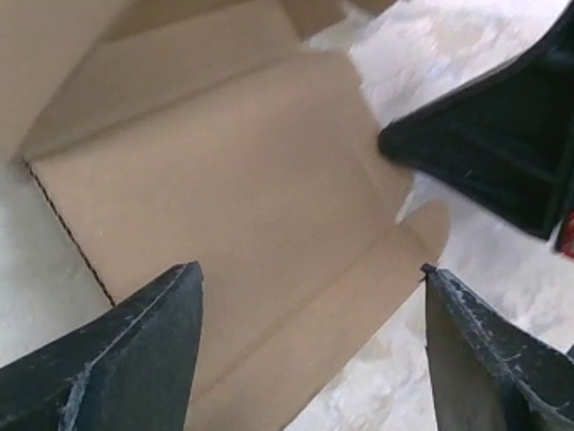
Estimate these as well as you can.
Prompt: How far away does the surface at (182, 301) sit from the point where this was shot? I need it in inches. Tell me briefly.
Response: Approximately 5.2 inches.

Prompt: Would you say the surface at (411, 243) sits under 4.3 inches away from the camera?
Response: no

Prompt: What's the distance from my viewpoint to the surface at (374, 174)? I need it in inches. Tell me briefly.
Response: Looks like 10.5 inches.

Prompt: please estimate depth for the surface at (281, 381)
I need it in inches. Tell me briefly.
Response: Close to 8.1 inches.

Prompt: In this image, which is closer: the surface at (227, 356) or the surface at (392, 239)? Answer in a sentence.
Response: The surface at (227, 356) is closer.

